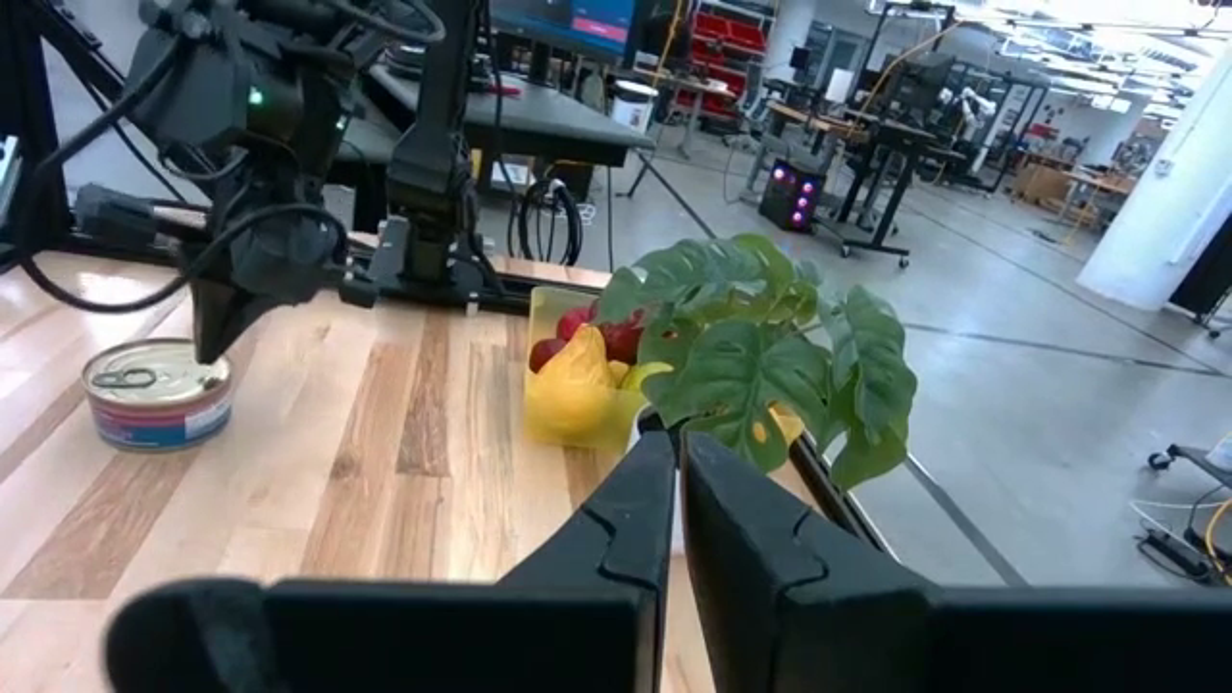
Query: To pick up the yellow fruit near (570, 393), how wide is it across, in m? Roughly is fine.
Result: 0.08 m
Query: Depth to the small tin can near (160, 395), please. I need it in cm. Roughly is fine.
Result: 42 cm
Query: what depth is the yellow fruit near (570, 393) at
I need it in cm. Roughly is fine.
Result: 52 cm
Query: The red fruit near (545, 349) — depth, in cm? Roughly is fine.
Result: 57 cm
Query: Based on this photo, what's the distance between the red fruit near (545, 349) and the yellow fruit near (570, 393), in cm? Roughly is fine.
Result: 7 cm
